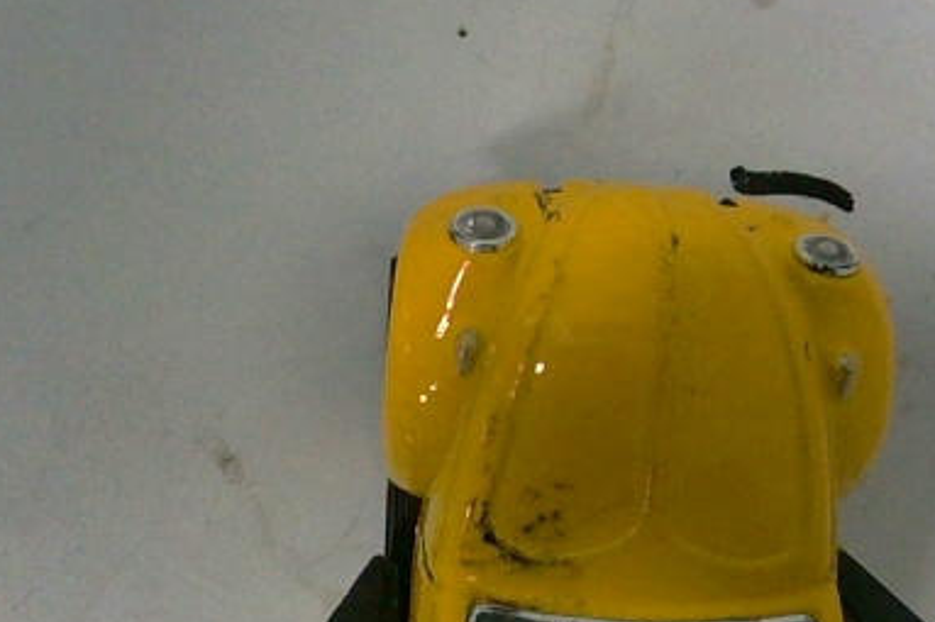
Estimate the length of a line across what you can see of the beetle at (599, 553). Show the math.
True span ≈ 4.1 cm
Edge pixels: (389, 553), (836, 553)
Span in the image = 836 − 389 = 447 px
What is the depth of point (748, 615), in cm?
7.8
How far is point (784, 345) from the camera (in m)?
0.08
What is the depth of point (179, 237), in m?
0.10
